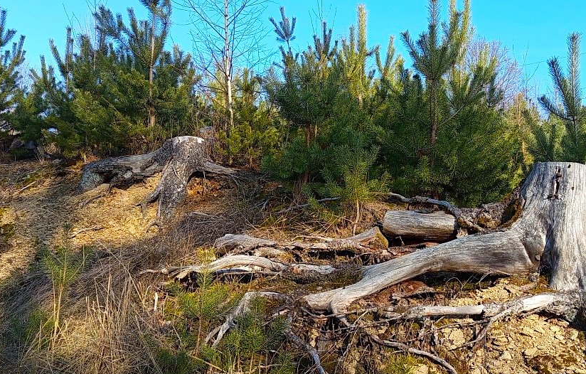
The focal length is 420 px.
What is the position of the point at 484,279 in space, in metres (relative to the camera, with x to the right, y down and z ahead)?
(1.45, 0.70, 3.00)

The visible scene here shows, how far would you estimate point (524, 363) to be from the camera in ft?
7.52

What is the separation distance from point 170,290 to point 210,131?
383 cm

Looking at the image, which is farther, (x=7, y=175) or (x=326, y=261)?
(x=7, y=175)

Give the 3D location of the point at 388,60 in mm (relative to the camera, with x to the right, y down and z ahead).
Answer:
(1703, -2222, 7341)

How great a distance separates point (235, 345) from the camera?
2.48 metres

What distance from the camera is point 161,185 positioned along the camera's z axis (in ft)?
19.0

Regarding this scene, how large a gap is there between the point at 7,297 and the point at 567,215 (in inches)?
196

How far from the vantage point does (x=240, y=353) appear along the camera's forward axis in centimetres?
251

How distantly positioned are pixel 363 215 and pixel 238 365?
2.12 meters

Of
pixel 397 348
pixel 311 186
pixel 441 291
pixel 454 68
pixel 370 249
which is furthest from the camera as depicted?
pixel 454 68

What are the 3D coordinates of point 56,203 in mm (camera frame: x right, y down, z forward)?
(-3276, 247, 6311)

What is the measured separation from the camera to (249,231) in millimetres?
4489

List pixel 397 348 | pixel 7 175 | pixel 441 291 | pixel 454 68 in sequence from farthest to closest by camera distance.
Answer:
pixel 7 175 > pixel 454 68 > pixel 441 291 > pixel 397 348

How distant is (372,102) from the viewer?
594 cm

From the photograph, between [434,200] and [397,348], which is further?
[434,200]

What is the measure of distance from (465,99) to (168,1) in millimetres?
5254

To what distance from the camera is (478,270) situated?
9.70ft

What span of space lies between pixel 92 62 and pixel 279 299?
7.33m

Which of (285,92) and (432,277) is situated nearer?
(432,277)

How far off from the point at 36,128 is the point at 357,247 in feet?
21.8

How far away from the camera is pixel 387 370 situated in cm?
221

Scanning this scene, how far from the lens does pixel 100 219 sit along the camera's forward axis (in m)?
5.54
